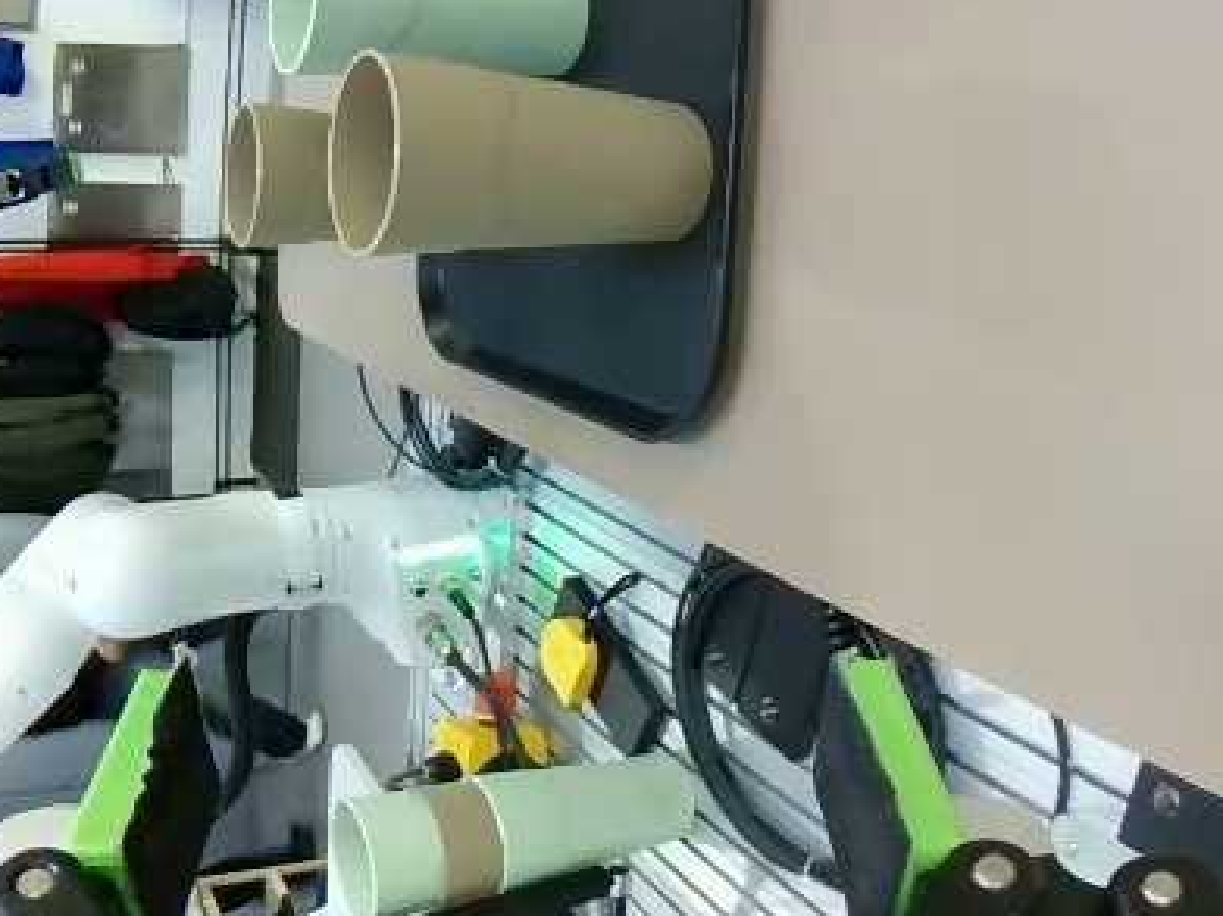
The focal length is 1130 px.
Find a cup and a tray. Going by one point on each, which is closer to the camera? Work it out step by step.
Cup: pixel (455, 157), depth ≈ 43.5 cm
Tray: pixel (608, 329), depth ≈ 58.7 cm
Comparison: 43.5 < 58.7
Closer to the camera: cup
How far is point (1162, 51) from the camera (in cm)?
29.4
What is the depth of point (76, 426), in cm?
391.0
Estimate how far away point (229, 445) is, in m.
4.57
